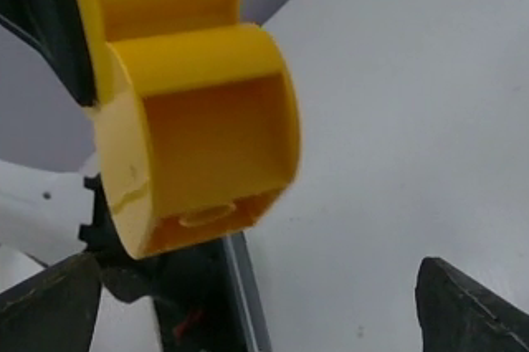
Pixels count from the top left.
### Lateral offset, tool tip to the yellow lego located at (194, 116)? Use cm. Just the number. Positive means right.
-1.1

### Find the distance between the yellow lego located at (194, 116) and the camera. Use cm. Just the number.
12.3

